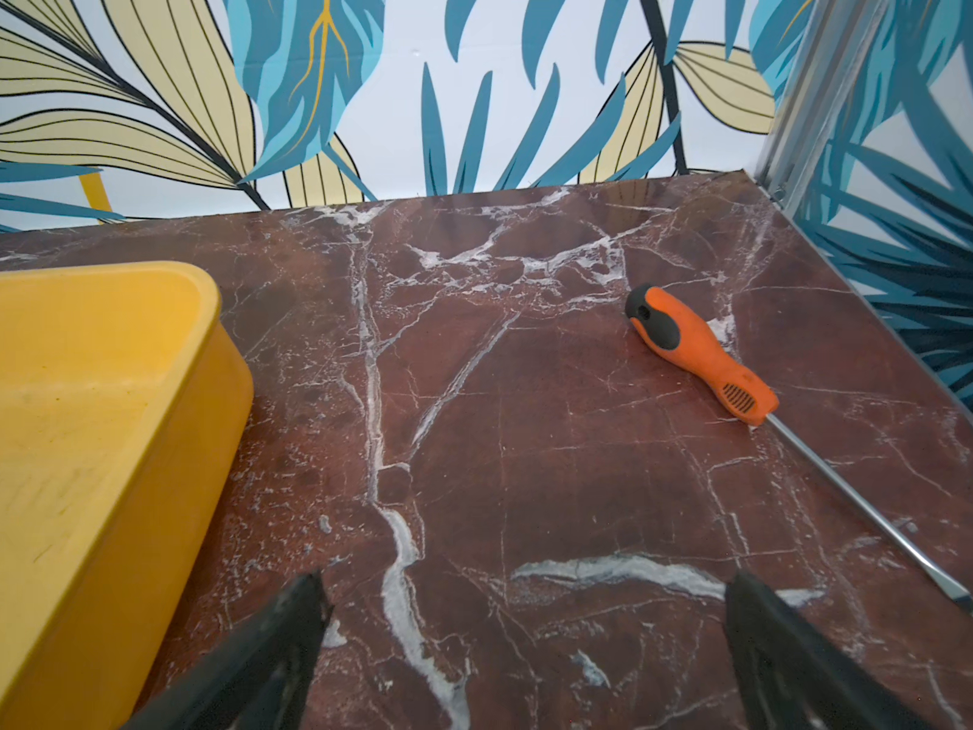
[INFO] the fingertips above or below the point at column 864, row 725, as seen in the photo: above
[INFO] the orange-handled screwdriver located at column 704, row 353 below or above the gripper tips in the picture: above
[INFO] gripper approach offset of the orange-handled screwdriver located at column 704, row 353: 146 millimetres
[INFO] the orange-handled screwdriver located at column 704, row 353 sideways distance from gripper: 101 millimetres right
